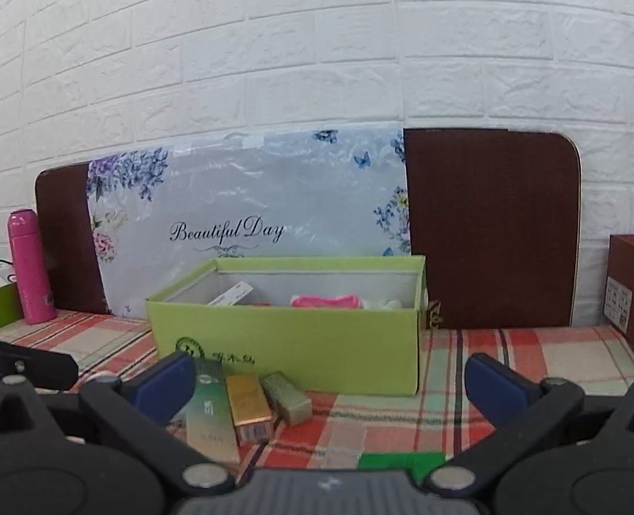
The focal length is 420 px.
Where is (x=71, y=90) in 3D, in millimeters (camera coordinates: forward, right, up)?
(596, -425, 285)

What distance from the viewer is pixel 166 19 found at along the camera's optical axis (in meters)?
0.526

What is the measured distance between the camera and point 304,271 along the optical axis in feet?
1.722

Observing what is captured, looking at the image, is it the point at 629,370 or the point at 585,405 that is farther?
the point at 629,370

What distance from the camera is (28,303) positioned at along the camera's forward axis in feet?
1.987

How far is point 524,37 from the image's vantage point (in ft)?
1.372

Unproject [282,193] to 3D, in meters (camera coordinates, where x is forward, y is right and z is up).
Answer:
(0.517, -0.042, 0.079)

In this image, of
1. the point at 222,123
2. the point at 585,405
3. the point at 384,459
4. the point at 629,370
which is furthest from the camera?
the point at 222,123

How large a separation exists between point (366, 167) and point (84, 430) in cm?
44.6

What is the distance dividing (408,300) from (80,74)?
2.074ft

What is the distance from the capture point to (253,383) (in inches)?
14.70

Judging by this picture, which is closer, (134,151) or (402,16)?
(402,16)

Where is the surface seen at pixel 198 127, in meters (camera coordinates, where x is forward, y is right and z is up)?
(0.553, -0.166, 0.180)

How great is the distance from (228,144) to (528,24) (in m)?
0.413

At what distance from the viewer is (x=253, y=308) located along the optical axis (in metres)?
0.379

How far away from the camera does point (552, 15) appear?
0.400 m

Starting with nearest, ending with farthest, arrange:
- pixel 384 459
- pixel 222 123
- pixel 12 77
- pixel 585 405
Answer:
pixel 585 405 < pixel 384 459 < pixel 222 123 < pixel 12 77

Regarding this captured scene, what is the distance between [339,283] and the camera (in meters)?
0.516

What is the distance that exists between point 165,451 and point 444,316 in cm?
47.7

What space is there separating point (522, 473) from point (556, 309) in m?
0.486

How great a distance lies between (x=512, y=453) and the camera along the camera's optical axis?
61mm

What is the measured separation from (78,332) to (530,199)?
644 millimetres

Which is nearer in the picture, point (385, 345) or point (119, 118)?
point (385, 345)
